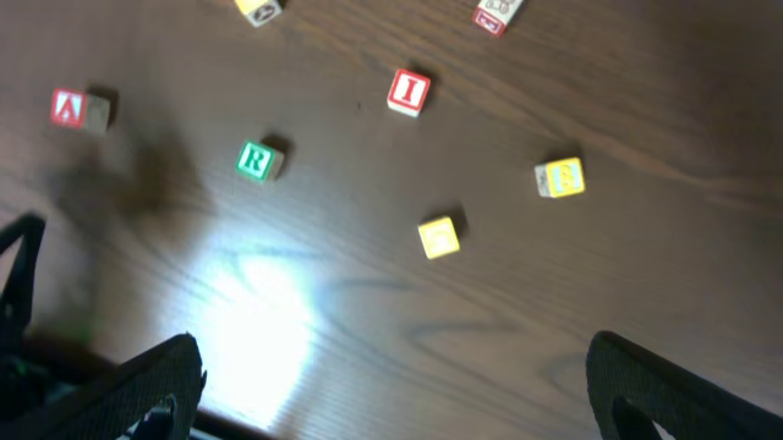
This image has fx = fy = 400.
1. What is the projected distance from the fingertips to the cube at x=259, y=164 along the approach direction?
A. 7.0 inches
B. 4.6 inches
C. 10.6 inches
C. 10.6 inches
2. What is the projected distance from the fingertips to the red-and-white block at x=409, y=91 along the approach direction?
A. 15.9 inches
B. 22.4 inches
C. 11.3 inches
C. 11.3 inches
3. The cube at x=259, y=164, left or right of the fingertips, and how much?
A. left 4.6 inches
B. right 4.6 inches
A. left 4.6 inches
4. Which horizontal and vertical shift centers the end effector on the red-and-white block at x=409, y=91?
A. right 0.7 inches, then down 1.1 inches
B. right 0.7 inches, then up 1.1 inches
B. right 0.7 inches, then up 1.1 inches
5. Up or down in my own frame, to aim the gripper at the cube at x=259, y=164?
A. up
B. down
B. down
